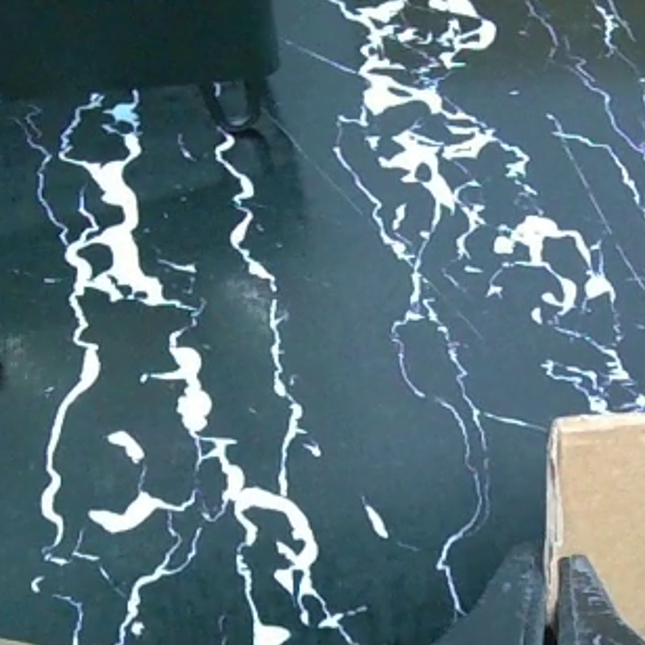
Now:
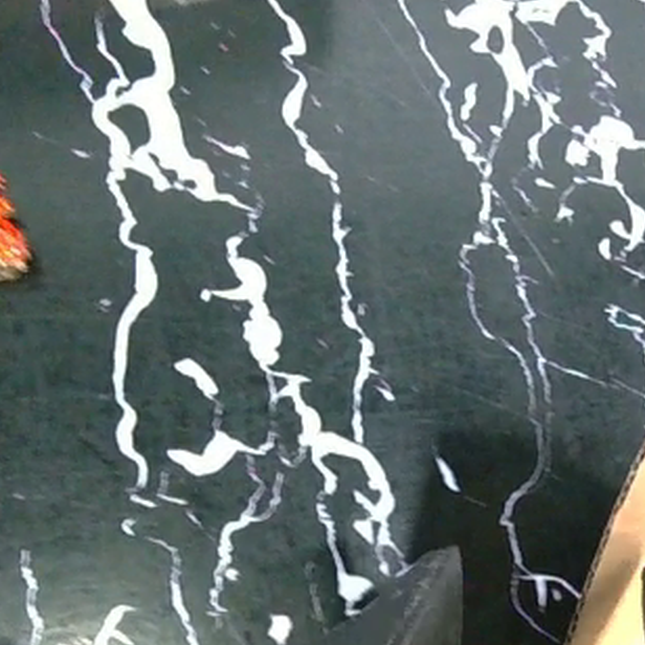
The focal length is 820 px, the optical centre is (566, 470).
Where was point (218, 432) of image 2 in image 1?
[142, 493]
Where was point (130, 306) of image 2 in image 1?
[73, 391]
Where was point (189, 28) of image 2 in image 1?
[156, 189]
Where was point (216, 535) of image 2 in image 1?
[127, 589]
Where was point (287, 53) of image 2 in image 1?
[238, 198]
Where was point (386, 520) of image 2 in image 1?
[308, 568]
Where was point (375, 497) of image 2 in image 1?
[298, 546]
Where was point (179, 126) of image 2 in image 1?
[137, 255]
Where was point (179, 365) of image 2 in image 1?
[111, 436]
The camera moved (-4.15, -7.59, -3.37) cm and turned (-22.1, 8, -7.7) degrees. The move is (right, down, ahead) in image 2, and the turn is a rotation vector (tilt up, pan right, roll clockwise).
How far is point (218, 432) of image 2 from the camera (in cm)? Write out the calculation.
Same point in image 1: (142, 493)
Lens distortion: small
With the camera's turn undone = (142, 493) rotated by (22.1, -8, 7.7) degrees = (-38, 71)
Disparity in y = 71 - 432 = -361 px
Pixels from centre = 71 - 470 = -399 px
Depth = (focal length · move down - pixels from centre · move ahead) / disparity = (820 · (-7.59) - (-399) · (-3.37)) / (-361) = (-6223.8 - 1344.63) / (-361) = -7568.43 / (-361) = 21.0 cm
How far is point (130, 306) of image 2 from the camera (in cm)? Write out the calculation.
Same point in image 1: (73, 391)
Lens distortion: small
With the camera's turn undone = (73, 391) rotated by (22.1, -8, 7.7) degrees = (-149, -87)
Disparity in y = -87 - 306 = -393 px
Pixels from centre = -87 - 470 = -557 px
Depth = (focal length · move down - pixels from centre · move ahead) / disparity = (820 · (-7.59) - (-557) · (-3.37)) / (-393) = (-6223.8 - 1877.09) / (-393) = -8100.89 / (-393) = 20.6 cm
